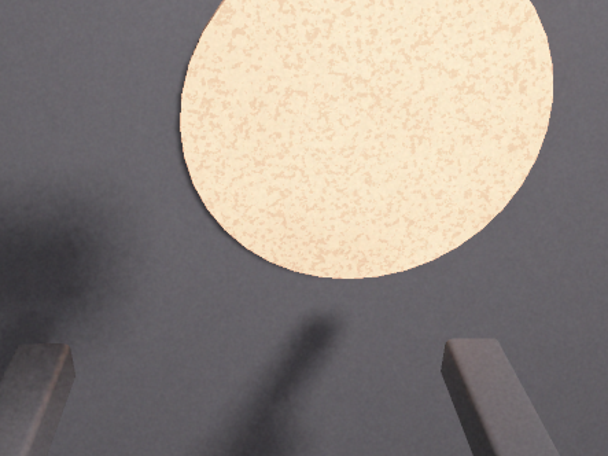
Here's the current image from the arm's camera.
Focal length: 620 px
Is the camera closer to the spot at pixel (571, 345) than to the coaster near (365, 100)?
No.
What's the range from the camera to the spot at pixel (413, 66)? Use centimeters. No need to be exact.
15
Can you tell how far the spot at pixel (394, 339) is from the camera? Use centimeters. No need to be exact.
20
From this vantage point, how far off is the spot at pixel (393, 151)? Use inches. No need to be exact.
6
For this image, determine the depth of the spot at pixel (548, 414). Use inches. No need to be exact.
9
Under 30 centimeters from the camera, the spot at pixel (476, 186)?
Yes.
